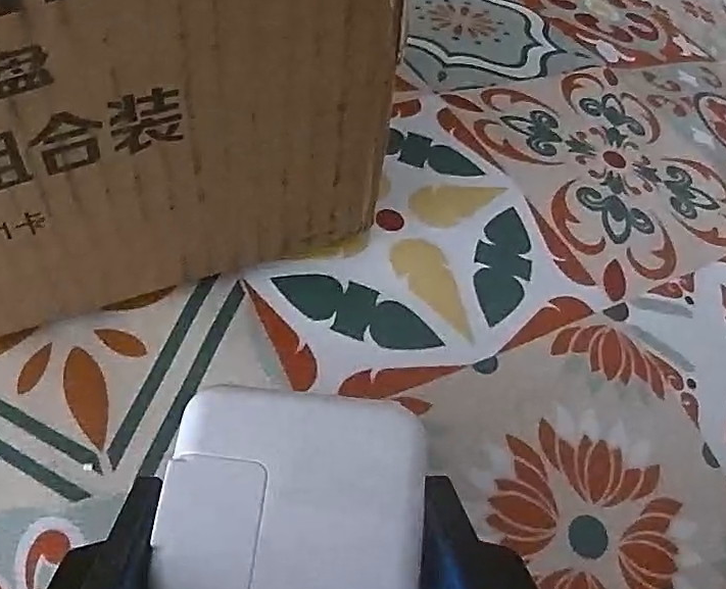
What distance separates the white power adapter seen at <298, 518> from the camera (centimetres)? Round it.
9 centimetres
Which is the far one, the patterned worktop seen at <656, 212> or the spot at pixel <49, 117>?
the patterned worktop seen at <656, 212>
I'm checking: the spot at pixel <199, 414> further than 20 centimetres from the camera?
no
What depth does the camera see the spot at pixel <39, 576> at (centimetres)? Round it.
11 centimetres
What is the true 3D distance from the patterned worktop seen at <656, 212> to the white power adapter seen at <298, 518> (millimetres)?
162 millimetres
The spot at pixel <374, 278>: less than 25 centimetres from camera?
yes
